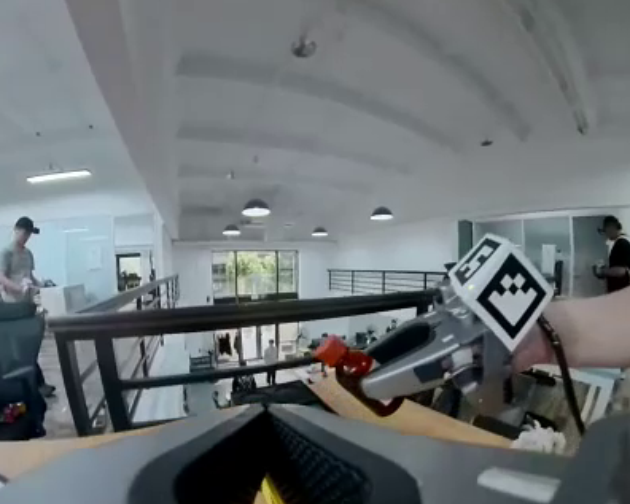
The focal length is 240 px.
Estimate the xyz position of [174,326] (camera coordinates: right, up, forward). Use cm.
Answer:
(-43.5, -22.6, 63.9)

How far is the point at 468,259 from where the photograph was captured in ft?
0.790

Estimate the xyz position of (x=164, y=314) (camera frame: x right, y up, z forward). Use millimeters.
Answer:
(-463, -184, 633)

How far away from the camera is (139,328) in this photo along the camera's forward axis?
1.908ft

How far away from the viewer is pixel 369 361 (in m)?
0.238

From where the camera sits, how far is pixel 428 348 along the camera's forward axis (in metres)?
0.209

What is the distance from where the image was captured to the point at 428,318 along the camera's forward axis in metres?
0.263

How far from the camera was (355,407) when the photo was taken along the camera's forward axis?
59.9cm

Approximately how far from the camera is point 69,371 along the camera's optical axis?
46.1 cm

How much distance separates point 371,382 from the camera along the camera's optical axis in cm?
20.9

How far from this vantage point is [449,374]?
0.193 m

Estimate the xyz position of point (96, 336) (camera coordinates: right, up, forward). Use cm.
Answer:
(-66.2, -23.9, 51.7)
